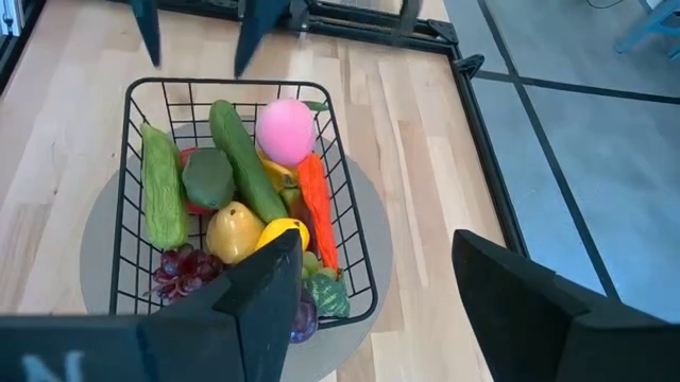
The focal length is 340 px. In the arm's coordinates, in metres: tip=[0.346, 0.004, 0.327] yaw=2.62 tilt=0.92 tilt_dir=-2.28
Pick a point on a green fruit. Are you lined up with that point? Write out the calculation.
Green fruit: pixel (166, 215)
Going straight down, the gripper lands at: (297, 331)
Error right in the image ≈ -0.129 m
Error up in the image ≈ 0.110 m
Image right, in the arm's axes = (cos(yaw), sin(yaw)) = (cos(2.62), sin(2.62)) = (-0.867, 0.498)
Image up, in the arm's axes = (-sin(yaw), cos(yaw)) = (-0.498, -0.867)
Move = error right × image right + error up × image up = -0.129 × (-0.867, 0.498) + 0.110 × (-0.498, -0.867) = (0.057, -0.160) m
Goal = tip + move = (0.346, 0.004) + (0.057, -0.160) = (0.403, -0.156) m
Length of the move = √(0.057² + (-0.160)²) = 0.170 m
Lined up (within 0.02 m)? 0.170 ≥ 0.02, so no
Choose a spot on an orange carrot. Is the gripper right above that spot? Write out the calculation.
Orange carrot: pixel (310, 168)
Going straight down, the gripper lands at: (297, 331)
Error right in the image ≈ 0.012 m
Error up in the image ≈ 0.189 m
Image right, in the arm's axes = (cos(yaw), sin(yaw)) = (cos(2.62), sin(2.62)) = (-0.867, 0.498)
Image up, in the arm's axes = (-sin(yaw), cos(yaw)) = (-0.498, -0.867)
Move = error right × image right + error up × image up = 0.012 × (-0.867, 0.498) + 0.189 × (-0.498, -0.867) = (-0.105, -0.158) m
Goal = tip + move = (0.346, 0.004) + (-0.105, -0.158) = (0.241, -0.154) m
Length of the move = √((-0.105)² + (-0.158)²) = 0.190 m
Lined up (within 0.02 m)? 0.190 ≥ 0.02, so no
